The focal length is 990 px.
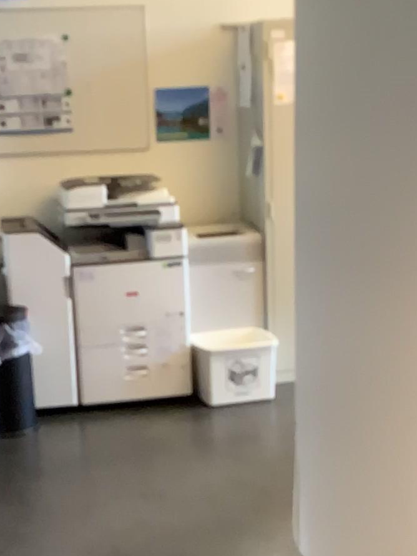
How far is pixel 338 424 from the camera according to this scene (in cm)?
283

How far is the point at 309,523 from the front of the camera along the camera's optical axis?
314cm

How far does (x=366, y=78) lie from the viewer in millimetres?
2462

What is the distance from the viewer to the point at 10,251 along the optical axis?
15.9ft

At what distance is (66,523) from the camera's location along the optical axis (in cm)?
365

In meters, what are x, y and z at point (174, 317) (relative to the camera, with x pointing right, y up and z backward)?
(-0.17, -0.20, -4.97)

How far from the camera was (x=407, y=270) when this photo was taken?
7.48 feet

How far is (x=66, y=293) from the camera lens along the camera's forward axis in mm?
4843

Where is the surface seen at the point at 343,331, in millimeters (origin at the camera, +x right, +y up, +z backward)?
(368, -148, -2746)

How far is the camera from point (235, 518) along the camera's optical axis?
366 cm

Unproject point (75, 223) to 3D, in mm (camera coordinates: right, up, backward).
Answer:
(-654, 267, -4862)

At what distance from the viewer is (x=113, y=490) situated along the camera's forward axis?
392 cm
